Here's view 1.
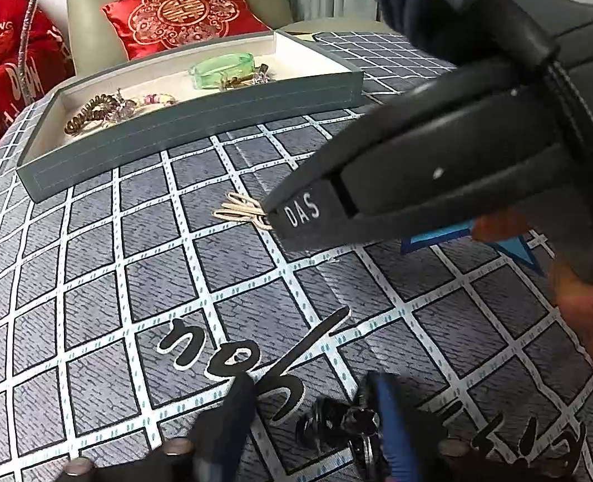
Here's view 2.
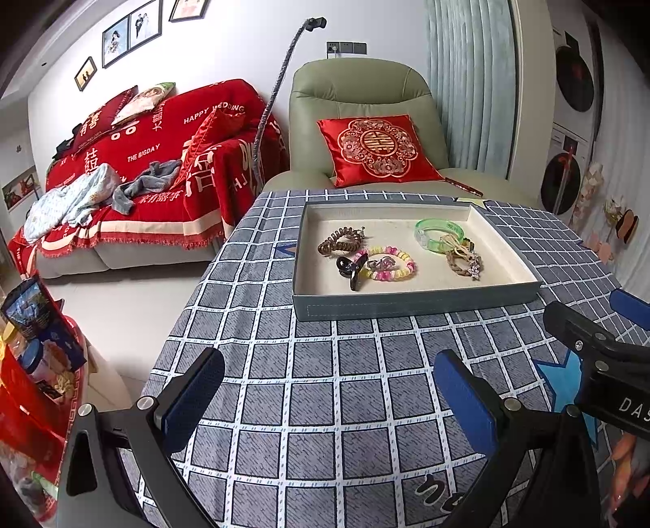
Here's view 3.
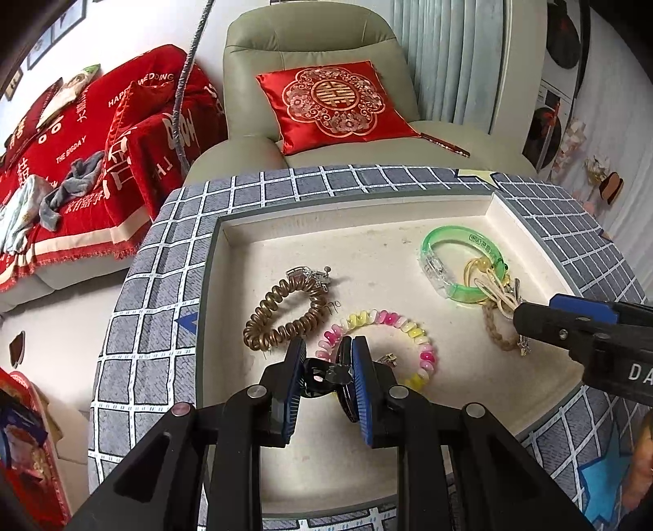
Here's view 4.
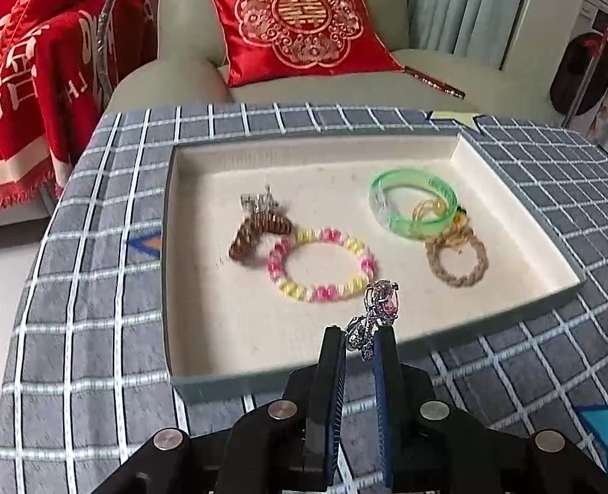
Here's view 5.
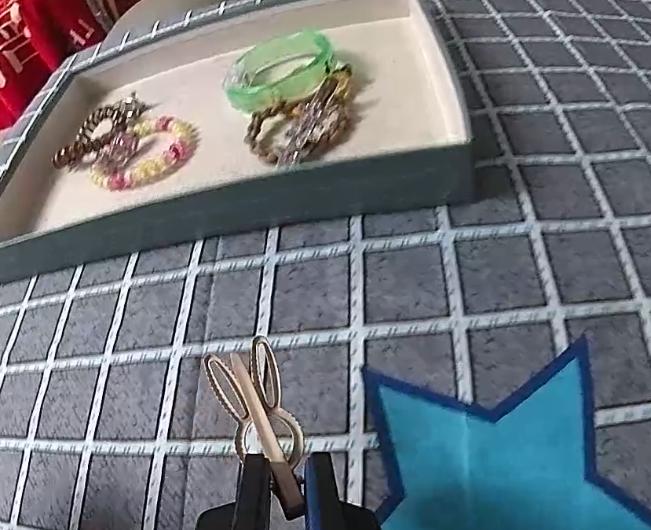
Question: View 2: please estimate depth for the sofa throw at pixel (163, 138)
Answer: 114.1 centimeters

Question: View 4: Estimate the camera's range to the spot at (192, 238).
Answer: 26.8 centimeters

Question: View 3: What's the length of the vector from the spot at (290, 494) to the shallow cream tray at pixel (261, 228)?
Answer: 20.1 centimeters

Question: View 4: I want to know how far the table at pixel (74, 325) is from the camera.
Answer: 21.4 centimeters

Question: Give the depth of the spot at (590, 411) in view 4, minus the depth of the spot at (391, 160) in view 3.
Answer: -36.0 centimeters

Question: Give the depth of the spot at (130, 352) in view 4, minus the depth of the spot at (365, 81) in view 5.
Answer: -7.8 centimeters

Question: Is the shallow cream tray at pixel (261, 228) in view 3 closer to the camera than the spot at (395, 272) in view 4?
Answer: yes

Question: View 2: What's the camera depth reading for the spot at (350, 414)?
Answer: 16.9 centimeters

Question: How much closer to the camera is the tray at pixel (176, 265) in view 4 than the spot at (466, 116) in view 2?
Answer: 67.2 centimeters

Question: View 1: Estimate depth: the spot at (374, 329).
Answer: 13.9 centimeters

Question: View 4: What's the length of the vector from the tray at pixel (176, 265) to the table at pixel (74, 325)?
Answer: 8.6 centimeters

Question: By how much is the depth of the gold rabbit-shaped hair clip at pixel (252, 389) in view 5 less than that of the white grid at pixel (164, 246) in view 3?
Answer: 9.3 centimeters

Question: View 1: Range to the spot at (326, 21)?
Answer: 91.2 centimeters

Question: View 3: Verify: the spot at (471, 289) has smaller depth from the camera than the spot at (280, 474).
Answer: no

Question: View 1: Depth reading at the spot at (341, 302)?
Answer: 14.9 centimeters

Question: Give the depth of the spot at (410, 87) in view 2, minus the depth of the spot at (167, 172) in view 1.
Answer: 71.8 centimeters

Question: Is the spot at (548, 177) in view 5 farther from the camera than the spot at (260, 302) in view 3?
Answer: yes

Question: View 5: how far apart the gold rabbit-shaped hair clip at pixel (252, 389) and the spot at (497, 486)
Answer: 8.6 centimeters

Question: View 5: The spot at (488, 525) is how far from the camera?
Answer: 13.2 centimeters

